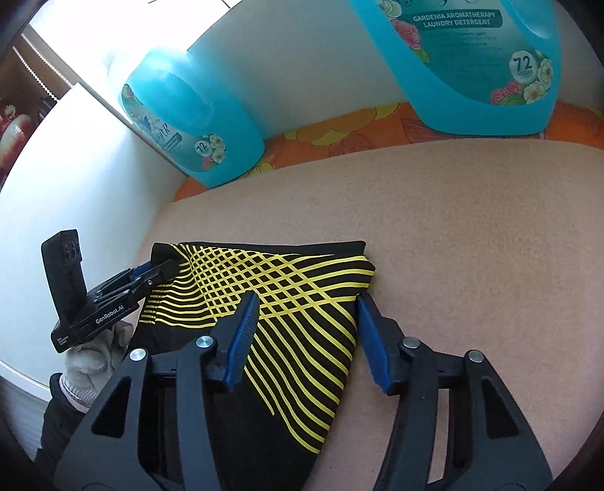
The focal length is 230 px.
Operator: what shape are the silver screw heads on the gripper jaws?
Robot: round
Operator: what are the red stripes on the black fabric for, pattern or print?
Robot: the stripes are yellow, not red
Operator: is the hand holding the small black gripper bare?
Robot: no, it's gloved
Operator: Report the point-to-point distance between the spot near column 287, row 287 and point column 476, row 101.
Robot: 7.3 inches
